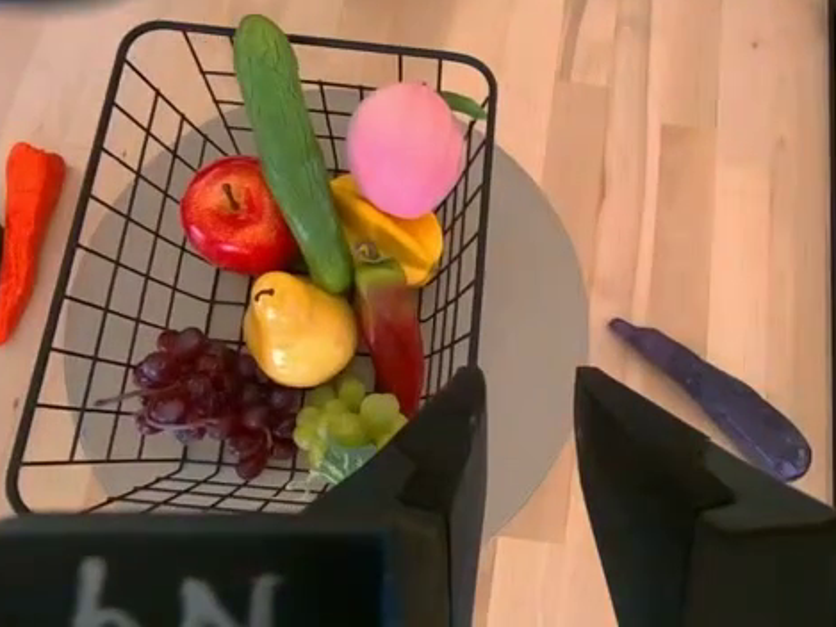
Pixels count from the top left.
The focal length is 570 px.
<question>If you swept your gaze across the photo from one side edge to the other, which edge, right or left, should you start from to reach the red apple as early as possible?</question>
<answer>left</answer>
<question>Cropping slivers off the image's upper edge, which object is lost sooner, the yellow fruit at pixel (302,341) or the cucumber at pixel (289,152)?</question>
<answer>the cucumber</answer>
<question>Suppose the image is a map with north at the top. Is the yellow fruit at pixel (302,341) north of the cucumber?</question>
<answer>no</answer>
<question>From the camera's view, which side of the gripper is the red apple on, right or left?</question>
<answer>left</answer>
